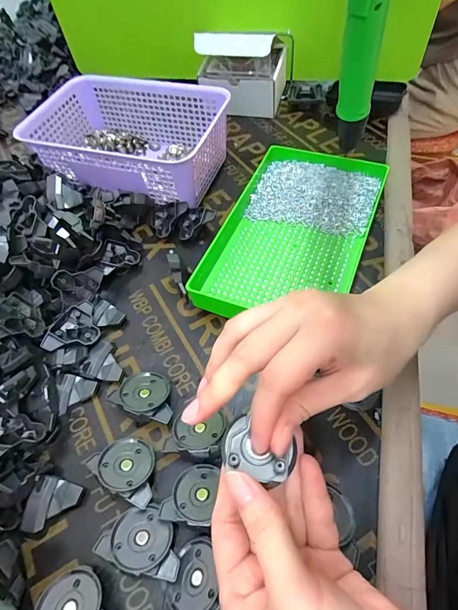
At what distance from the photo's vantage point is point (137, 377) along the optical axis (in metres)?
0.321

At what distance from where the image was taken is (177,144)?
52.7 centimetres

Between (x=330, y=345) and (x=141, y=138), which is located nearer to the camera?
(x=330, y=345)

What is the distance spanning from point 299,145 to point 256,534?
1.638ft

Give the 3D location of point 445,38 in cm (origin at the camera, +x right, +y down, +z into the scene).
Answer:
(49.0, -60.3, 80.2)

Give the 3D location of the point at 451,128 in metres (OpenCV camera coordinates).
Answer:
(0.599, -0.475, 0.954)

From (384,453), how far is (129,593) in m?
0.212

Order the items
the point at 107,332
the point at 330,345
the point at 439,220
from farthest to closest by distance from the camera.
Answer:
the point at 439,220 → the point at 107,332 → the point at 330,345

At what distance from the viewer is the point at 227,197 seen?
46.6cm

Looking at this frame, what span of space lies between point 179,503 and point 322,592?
0.432ft

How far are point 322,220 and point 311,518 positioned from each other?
0.307 metres

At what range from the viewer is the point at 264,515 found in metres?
0.172

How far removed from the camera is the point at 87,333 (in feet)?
1.140

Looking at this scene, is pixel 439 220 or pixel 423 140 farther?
pixel 423 140

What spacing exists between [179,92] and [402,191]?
312 mm

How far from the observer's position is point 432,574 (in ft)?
0.969

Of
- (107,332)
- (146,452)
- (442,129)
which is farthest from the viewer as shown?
(442,129)

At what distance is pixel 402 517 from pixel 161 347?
0.242 meters

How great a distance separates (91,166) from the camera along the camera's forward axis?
16.78 inches

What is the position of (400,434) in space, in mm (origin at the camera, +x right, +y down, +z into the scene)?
(135, 102, 278)

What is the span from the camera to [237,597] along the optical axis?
170mm

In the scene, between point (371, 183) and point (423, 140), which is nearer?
point (371, 183)

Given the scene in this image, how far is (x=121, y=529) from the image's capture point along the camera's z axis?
0.254 meters
